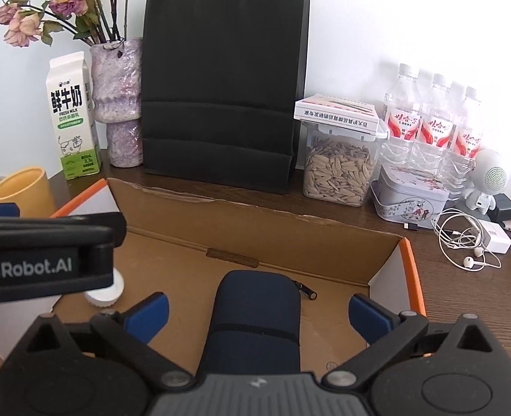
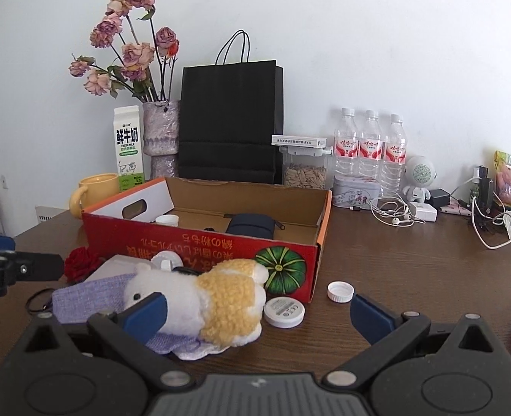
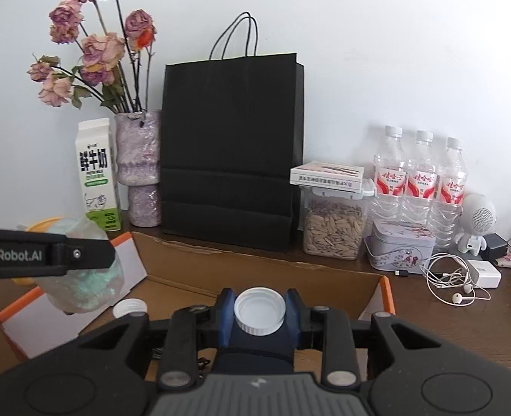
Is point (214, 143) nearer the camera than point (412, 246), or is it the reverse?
point (412, 246)
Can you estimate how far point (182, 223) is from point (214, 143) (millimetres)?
165
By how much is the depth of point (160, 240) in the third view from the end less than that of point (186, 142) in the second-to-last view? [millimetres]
387
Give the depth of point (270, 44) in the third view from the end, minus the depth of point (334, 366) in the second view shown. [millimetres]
125
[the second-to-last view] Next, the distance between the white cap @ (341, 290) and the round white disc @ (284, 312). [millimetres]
78
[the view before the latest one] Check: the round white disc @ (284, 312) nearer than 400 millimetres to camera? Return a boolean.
True
